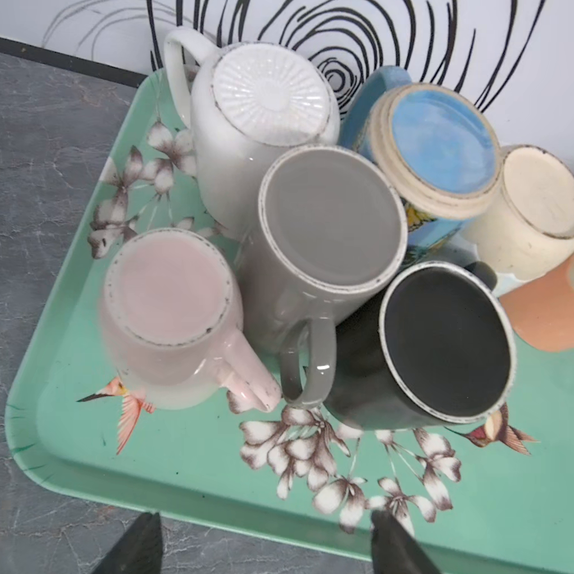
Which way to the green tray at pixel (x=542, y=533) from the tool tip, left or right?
right
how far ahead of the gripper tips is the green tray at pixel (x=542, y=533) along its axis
approx. 11.7 cm
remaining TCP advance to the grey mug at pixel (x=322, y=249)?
approx. 10.1 cm
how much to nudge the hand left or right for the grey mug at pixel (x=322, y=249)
2.5 cm to the right
